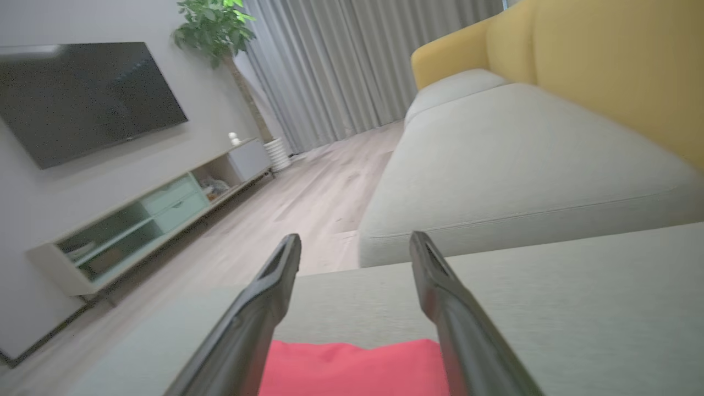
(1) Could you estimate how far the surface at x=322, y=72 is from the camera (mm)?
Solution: 3386 mm.
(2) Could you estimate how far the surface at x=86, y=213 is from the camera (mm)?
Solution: 1755 mm.
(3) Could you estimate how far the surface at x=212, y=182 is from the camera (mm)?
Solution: 2531 mm.
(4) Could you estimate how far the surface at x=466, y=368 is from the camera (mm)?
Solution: 61 mm.
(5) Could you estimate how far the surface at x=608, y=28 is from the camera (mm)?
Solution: 562 mm.
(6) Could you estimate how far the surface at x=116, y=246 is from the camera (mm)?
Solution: 1750 mm.
